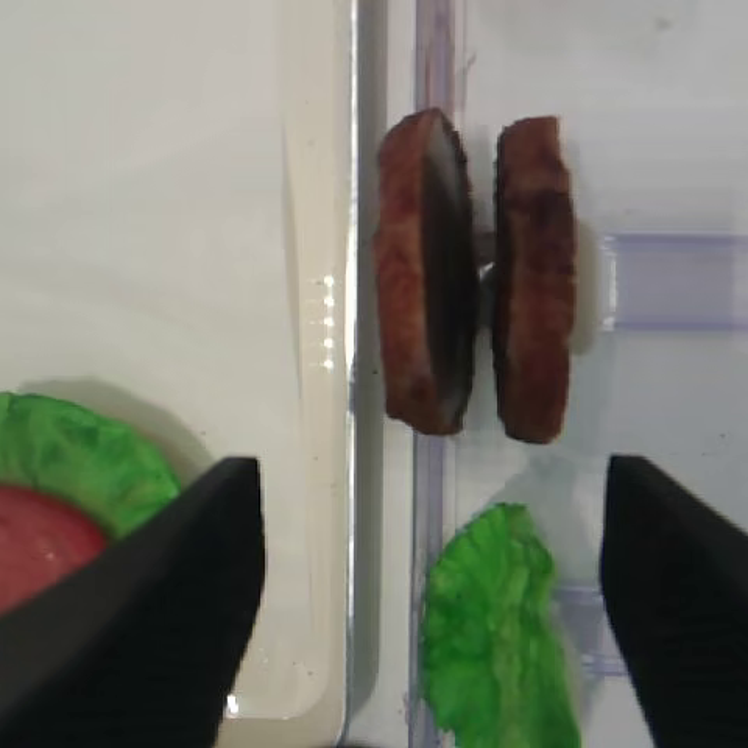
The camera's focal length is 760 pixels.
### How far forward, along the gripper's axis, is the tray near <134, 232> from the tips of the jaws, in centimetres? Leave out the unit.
15.9

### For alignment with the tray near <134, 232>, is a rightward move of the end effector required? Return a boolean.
False

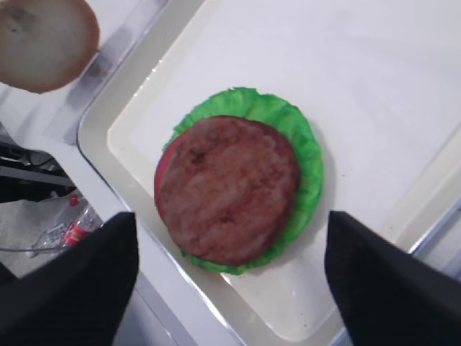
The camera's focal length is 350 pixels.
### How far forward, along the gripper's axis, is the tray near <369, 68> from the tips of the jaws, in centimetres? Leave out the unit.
13.5

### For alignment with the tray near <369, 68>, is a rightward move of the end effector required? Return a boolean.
True

